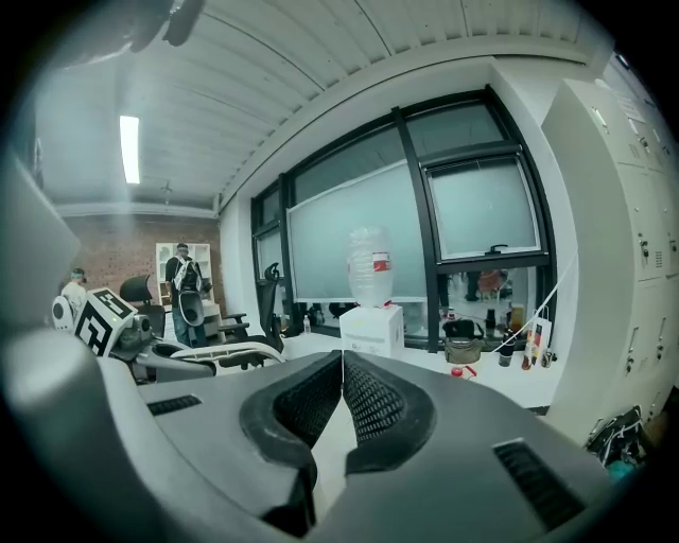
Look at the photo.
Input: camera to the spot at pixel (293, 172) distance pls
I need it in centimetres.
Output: It's roughly 204.0 centimetres from the lens.
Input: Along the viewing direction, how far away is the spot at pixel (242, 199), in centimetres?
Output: Maybe 246.5 centimetres.
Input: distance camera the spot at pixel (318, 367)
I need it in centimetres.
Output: About 8.8 centimetres from the camera.
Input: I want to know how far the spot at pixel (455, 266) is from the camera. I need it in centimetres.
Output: 102.9 centimetres from the camera.
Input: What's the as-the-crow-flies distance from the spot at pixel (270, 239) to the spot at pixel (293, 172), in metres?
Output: ~1.068 metres
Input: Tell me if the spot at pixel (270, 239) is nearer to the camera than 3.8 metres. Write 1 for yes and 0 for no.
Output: 1
